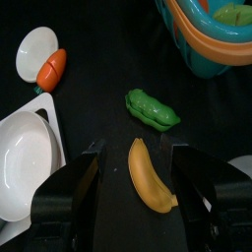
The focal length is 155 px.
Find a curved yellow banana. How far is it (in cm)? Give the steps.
Position in the image: (150, 179)
Edge pixels: (134, 186), (156, 173)
Apparent size = √((156 - 134)² + (186 - 173)²) = 26 px
Real size ≈ 3.5 cm
Depth = focal length · real size / apparent size = 155 · 3.5 / 26 = 20.9 cm
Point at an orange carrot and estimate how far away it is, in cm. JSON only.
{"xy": [53, 65], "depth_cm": 31.0}
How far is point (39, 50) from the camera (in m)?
0.364
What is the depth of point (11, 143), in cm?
24.8
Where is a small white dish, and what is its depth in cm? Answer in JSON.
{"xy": [35, 47], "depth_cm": 36.8}
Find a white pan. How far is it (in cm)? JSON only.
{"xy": [27, 172], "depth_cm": 24.0}
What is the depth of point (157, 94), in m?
0.277
